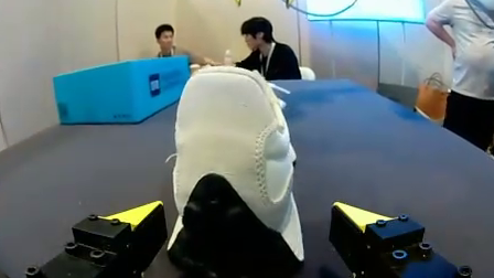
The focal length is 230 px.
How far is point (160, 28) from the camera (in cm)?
221.6
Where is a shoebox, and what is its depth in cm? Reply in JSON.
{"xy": [125, 91], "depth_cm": 46.2}
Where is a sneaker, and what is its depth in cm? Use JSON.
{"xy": [237, 236], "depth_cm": 10.3}
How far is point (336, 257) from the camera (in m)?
0.131
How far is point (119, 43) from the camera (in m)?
2.209
